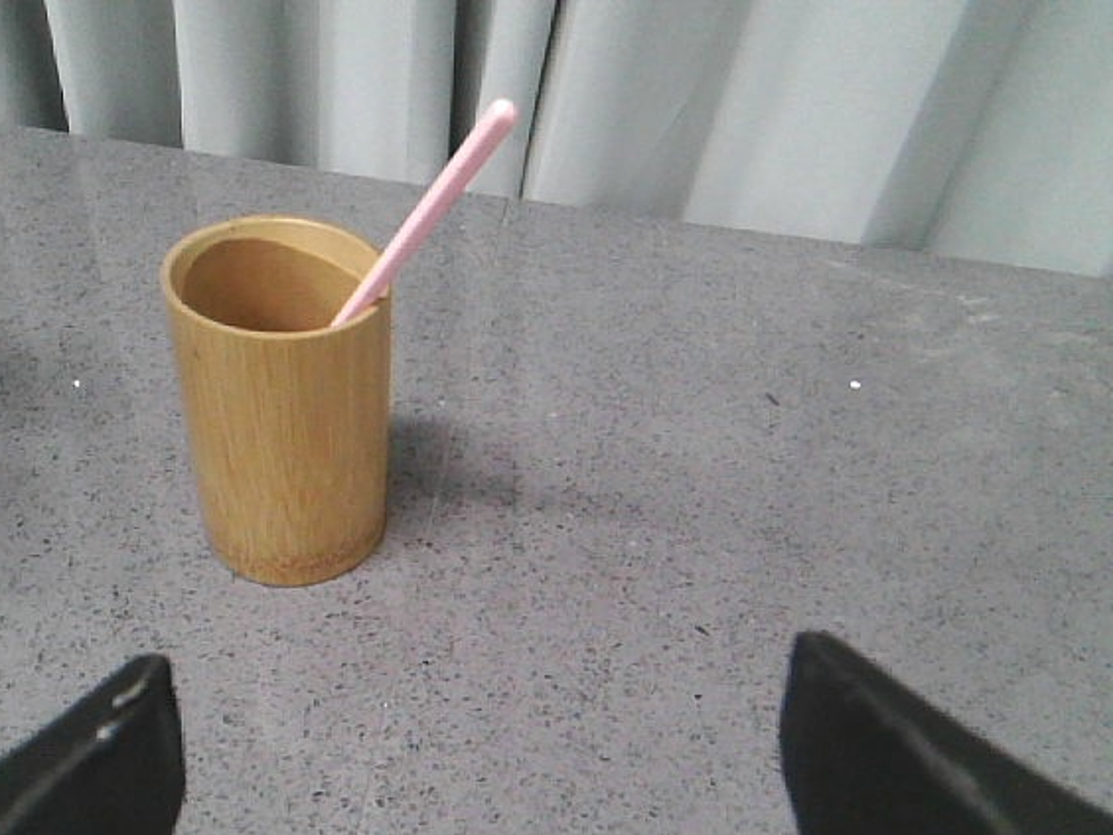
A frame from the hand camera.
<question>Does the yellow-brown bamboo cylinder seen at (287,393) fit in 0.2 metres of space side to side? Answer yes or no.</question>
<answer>yes</answer>
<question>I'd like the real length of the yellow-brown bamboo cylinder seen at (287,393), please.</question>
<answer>0.147 metres</answer>
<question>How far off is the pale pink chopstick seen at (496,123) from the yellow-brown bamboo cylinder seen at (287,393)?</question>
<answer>0.118 metres</answer>
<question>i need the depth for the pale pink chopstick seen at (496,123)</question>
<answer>0.271 metres</answer>
